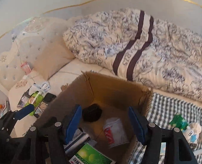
### Along the viewing direction, how far away is the green medicine box at (92, 159) (cm)?
15.3

### The green packet at (179, 121) — depth (cm)?
20.6

### From where this photo was taken, how far away is the checked cloth at (172, 106) (cm)?
27.8

### I need to know: is the black case at (92, 114) over 20 cm from the camera? (yes/no)
Yes

### Tell me the distance from the viewpoint to point (138, 20). Report lengths in cm.
52.0

### What's farther from the viewpoint: point (38, 70) or point (160, 21)?
point (38, 70)

### Not the pixel distance, the real one: how far is point (40, 36) from the green medicine box at (92, 159) (cm)?
118.1

